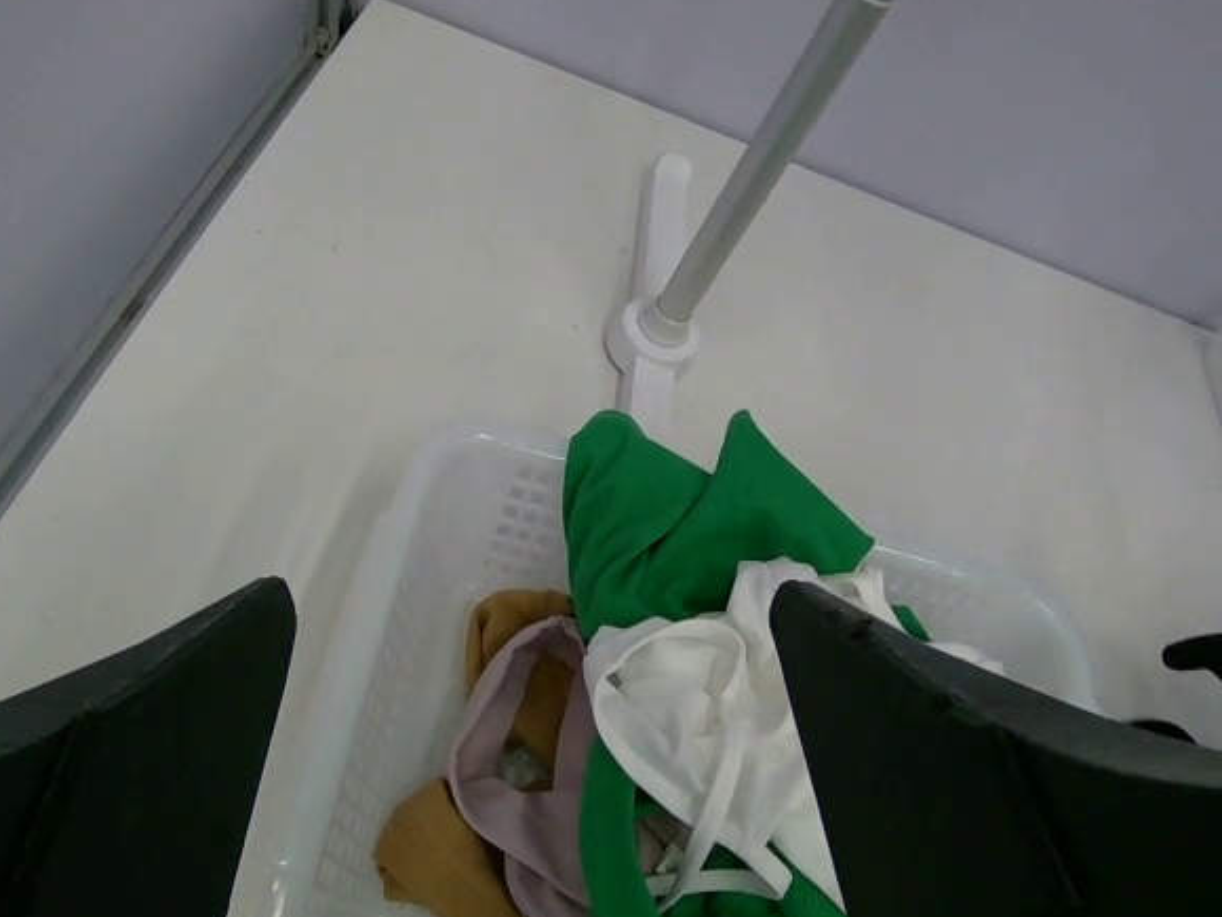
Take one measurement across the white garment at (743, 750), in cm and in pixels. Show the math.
Physical size ≈ 12.3 cm
Edge pixels: (739, 566), (747, 889)
Size in the image = √((747 − 739)² + (889 − 566)²) = 323 px
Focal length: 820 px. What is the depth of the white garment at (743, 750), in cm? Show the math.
Distance = focal length × physical size ÷ size in the image = 820 × 12.3 ÷ 323 = 31.2 cm
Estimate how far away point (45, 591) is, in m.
0.399
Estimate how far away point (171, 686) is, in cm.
10.2
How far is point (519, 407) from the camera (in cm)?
52.2
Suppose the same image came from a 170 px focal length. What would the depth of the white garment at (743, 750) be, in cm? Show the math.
Distance = focal length × physical size ÷ size in the image = 170 × 12.3 ÷ 323 = 6.5 cm
